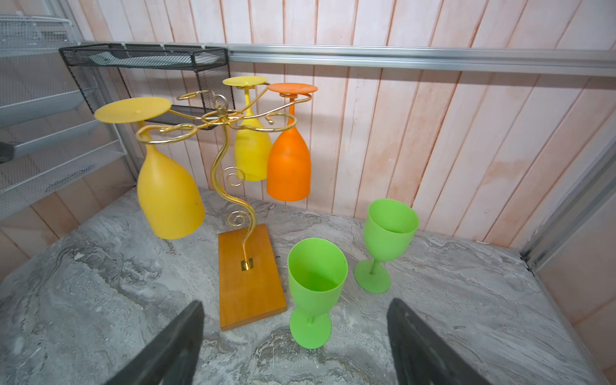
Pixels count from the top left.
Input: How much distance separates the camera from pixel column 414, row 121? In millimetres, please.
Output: About 467 mm
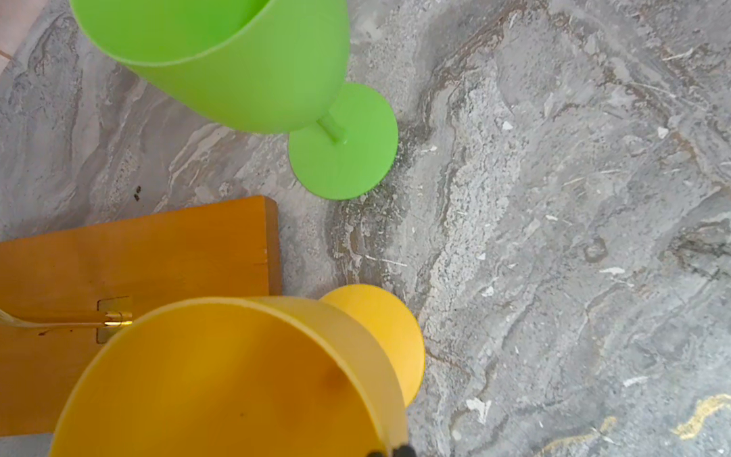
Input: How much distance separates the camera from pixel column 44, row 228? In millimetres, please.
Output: About 340 mm
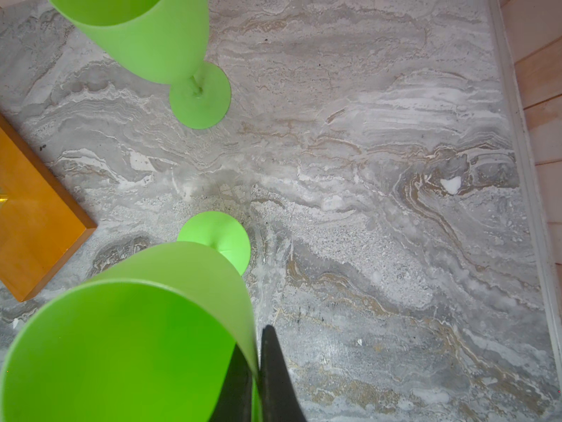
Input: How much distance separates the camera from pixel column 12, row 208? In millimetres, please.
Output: About 242 mm
